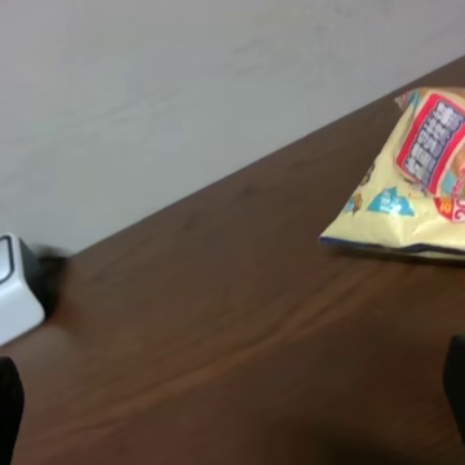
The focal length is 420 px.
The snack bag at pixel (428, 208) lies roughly 10 in from the fingertips.
